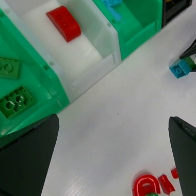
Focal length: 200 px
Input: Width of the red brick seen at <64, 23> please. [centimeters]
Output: 3.6 cm
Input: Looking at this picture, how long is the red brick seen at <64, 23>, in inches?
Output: 2.3 in
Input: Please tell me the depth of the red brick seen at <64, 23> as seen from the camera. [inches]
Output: 13.8 in
